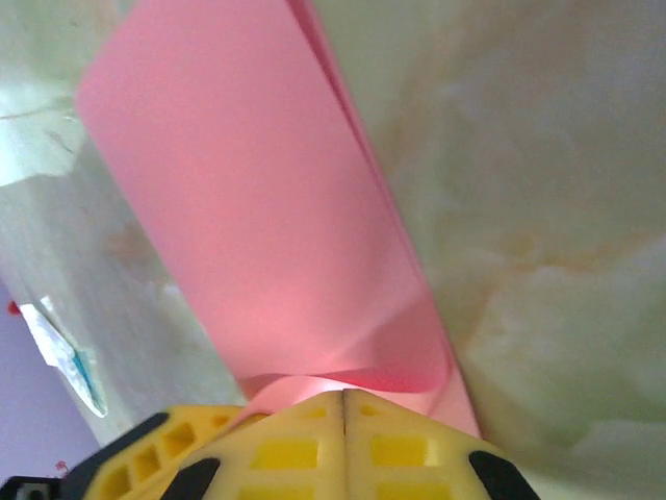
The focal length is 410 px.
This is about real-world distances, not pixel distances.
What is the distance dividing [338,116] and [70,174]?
16.9cm

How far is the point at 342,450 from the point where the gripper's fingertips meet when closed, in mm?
28

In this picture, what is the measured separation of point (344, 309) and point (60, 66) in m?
0.142

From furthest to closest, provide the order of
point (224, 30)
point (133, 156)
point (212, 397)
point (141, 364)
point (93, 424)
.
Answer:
point (93, 424) → point (141, 364) → point (212, 397) → point (133, 156) → point (224, 30)

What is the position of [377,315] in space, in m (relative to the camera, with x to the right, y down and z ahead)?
(0.009, 0.014, 0.090)

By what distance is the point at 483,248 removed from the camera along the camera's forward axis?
0.068 metres

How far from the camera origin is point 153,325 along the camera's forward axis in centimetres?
19.8

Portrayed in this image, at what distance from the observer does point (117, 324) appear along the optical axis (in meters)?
0.243

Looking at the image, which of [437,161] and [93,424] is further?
[93,424]

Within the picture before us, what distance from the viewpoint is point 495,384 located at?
0.257 ft

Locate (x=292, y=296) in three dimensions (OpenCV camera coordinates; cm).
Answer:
(-1.1, 1.2, 10.9)

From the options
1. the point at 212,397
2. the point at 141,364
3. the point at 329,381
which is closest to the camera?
the point at 329,381

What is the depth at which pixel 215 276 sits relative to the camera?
13.3 cm

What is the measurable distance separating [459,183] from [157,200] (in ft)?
0.359

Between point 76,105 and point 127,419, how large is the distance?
294 mm

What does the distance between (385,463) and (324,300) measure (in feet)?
0.131

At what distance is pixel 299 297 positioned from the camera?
4.22 inches

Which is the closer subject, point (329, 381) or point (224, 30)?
point (224, 30)

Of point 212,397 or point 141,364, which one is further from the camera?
point 141,364

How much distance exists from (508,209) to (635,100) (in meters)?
0.021

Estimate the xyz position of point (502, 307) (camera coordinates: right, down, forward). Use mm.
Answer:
(29, 10, 71)

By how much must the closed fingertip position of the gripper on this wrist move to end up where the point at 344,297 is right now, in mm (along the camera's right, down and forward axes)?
(0, -26, 2)

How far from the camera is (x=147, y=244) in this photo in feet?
0.531

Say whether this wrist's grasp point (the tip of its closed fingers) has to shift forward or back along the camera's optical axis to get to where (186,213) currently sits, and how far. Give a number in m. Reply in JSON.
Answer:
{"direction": "forward", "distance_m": 0.035}

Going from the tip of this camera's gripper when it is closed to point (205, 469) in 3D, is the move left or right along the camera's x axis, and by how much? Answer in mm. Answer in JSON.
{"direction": "left", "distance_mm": 22}

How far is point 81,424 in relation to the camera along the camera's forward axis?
0.632 m

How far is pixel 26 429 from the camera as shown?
590 mm
